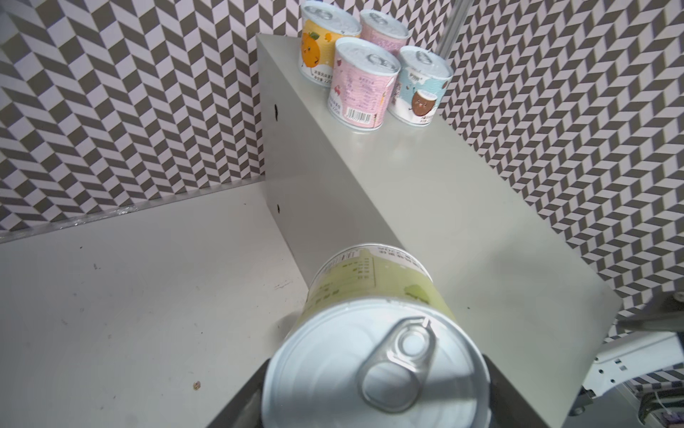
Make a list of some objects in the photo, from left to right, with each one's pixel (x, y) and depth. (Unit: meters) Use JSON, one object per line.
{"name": "yellow tin can", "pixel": [324, 24], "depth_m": 0.278}
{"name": "pink tin can", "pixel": [364, 74], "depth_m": 0.249}
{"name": "pink tin can", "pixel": [384, 31], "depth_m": 0.330}
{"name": "light blue tin can", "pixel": [424, 77], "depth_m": 0.295}

